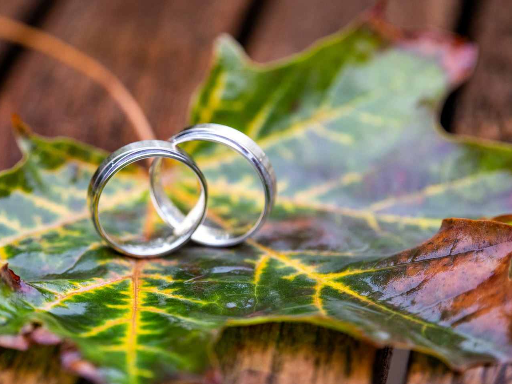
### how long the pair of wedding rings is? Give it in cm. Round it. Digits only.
3

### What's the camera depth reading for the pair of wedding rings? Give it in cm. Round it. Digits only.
18

